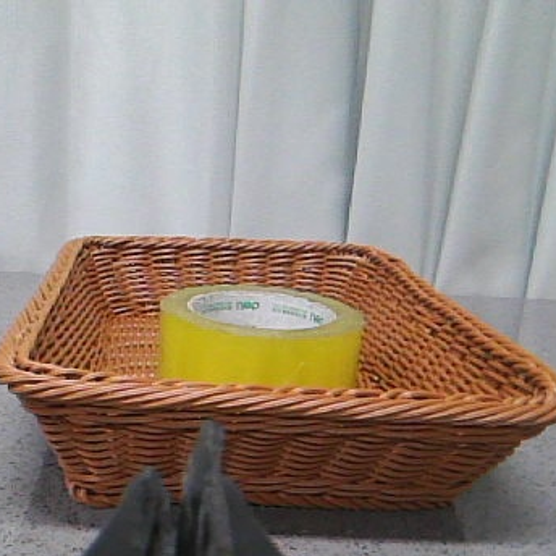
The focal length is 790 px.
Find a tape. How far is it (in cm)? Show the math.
Position in the image: (243, 335)
Edges: (160, 329), (360, 341)
Apparent size = √((360 - 160)² + (341 - 329)²) = 200 px
Actual size ≈ 10.4 cm
Distance = focal length × actual size / apparent size = 790 × 10.4 / 200 = 41.1 cm
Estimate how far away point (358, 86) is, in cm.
74.4
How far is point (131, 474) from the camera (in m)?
0.333
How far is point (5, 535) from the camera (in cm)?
32.3
